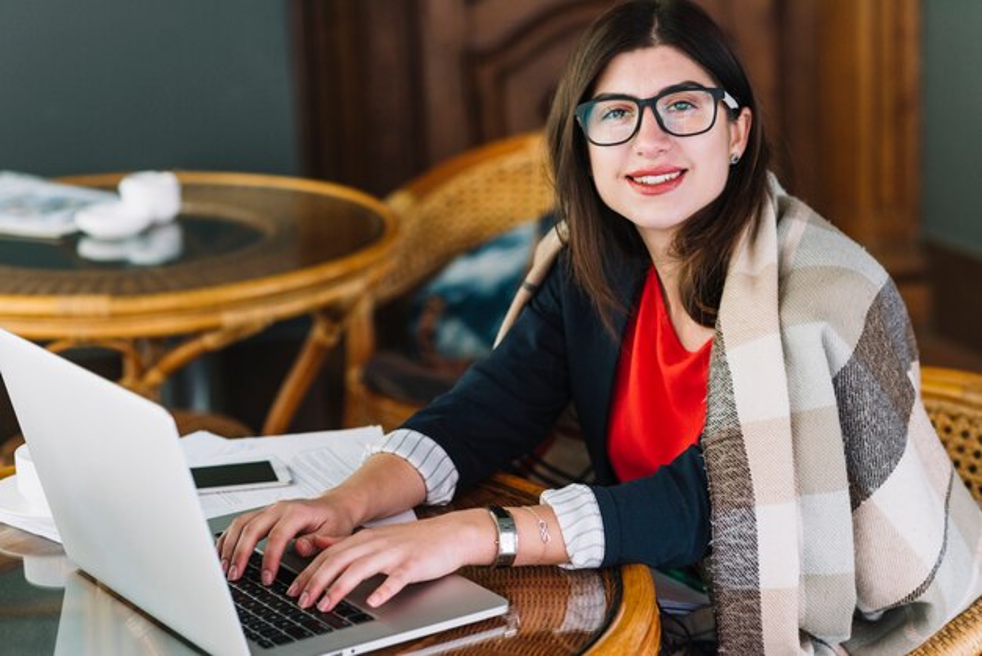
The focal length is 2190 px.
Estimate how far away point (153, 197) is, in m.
3.19
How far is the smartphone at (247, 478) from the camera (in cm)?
202.9
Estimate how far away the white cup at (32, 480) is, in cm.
195.7
